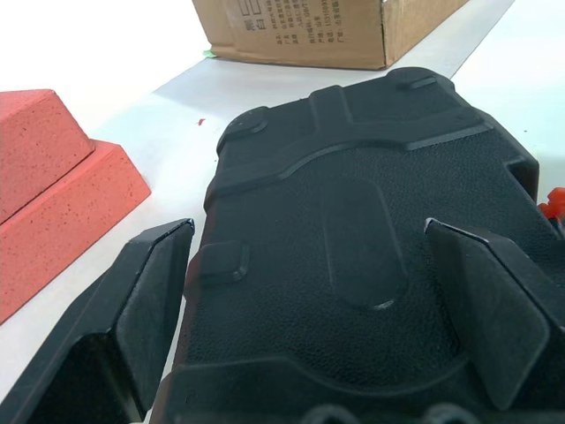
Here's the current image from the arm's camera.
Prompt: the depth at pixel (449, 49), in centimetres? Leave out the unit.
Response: 32.4

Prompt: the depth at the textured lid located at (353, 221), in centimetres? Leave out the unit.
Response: 11.3

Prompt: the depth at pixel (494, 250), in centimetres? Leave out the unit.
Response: 7.3

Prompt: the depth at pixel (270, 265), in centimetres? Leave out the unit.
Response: 10.8

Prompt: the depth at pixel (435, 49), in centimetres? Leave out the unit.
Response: 33.4

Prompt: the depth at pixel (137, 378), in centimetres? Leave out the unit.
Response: 6.5

